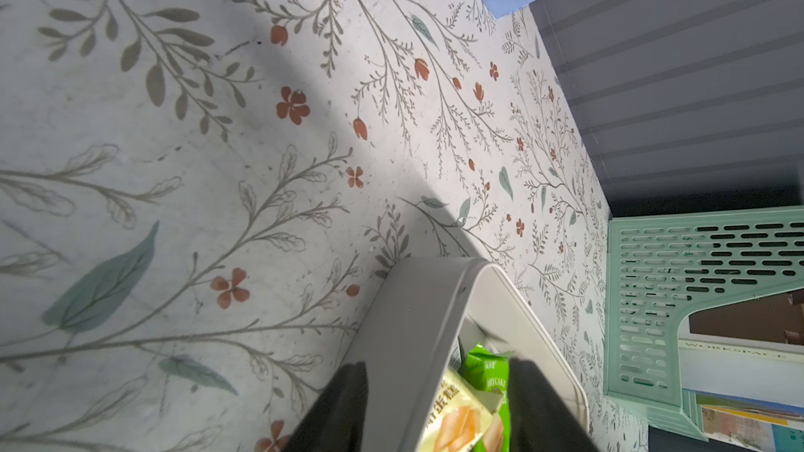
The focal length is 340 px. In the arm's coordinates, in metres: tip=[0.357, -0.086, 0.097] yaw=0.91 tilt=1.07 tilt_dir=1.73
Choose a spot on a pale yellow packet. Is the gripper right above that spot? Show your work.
Pale yellow packet: pixel (465, 407)
Going straight down, the gripper lands at: (287, 343)
Offset right in the picture ~ 0.084 m
Offset up in the picture ~ -0.038 m
Picture right, in the arm's axes = (cos(yaw), sin(yaw)) = (cos(0.91), sin(0.91)) = (0.614, 0.790)
Picture up, in the arm's axes = (-sin(yaw), cos(yaw)) = (-0.790, 0.614)
Move = offset right * picture right + offset up * picture up = 0.084 * (0.614, 0.790) + (-0.038) * (-0.790, 0.614) = (0.082, 0.043) m
New position = tip + move = (0.357, -0.086) + (0.082, 0.043) = (0.439, -0.043) m
Length of the move = sqrt(0.082**2 + 0.043**2) = 0.093 m
Lined up (within 0.02 m)? 0.093 >= 0.02, so no
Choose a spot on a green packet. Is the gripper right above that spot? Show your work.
Green packet: pixel (485, 370)
Going straight down, the gripper lands at: (287, 343)
Offset right in the picture ~ 0.127 m
Offset up in the picture ~ -0.031 m
Picture right, in the arm's axes = (cos(yaw), sin(yaw)) = (cos(0.91), sin(0.91)) = (0.614, 0.790)
Picture up, in the arm's axes = (-sin(yaw), cos(yaw)) = (-0.790, 0.614)
Move = offset right * picture right + offset up * picture up = 0.127 * (0.614, 0.790) + (-0.031) * (-0.790, 0.614) = (0.102, 0.081) m
New position = tip + move = (0.357, -0.086) + (0.102, 0.081) = (0.459, -0.005) m
Length of the move = sqrt(0.102**2 + 0.081**2) = 0.130 m
Lined up (within 0.02 m)? 0.130 >= 0.02, so no
